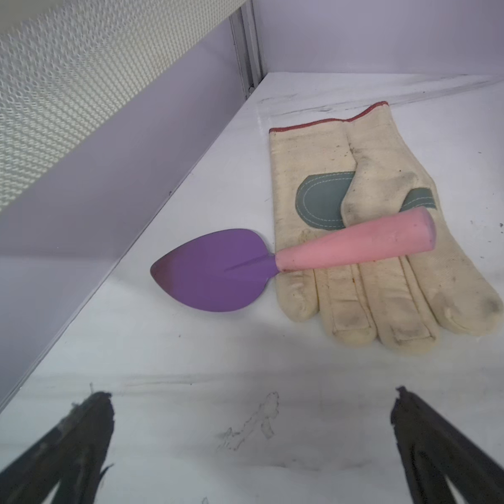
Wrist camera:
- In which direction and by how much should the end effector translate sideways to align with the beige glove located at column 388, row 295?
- 8.5 cm to the right.
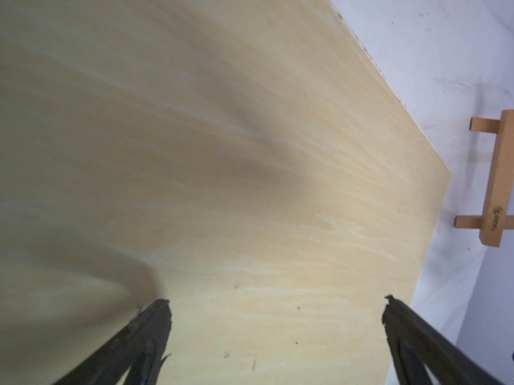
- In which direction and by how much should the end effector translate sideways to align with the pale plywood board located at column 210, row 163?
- 3.8 cm to the left.
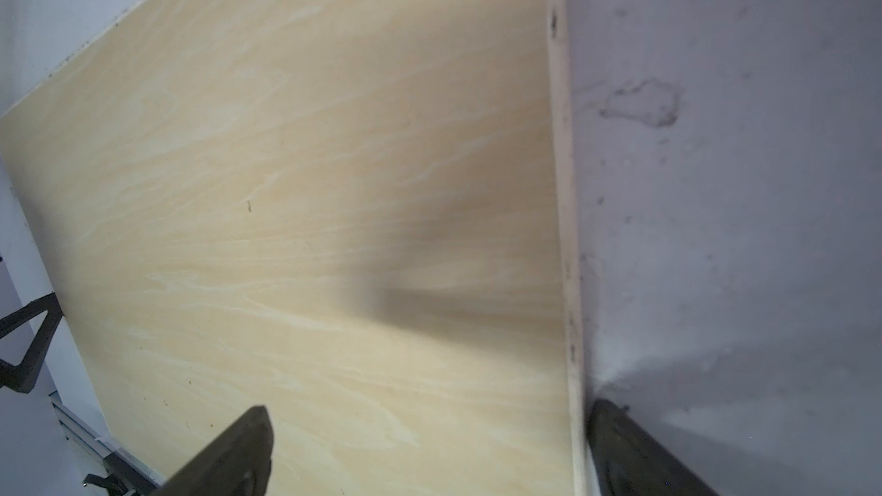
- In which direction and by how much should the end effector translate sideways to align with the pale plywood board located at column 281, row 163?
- 5.4 cm to the left.
